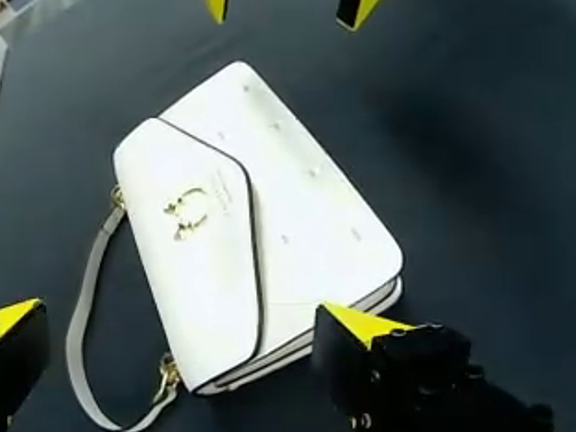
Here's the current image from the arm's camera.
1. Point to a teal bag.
No teal bag in view, so I can't say.
2. Give a pixel on a gold clasp, and its distance along the optical axis in cm.
x=191, y=209, 23.8 centimeters
3. Locate the grey strap with one point.
x=78, y=335
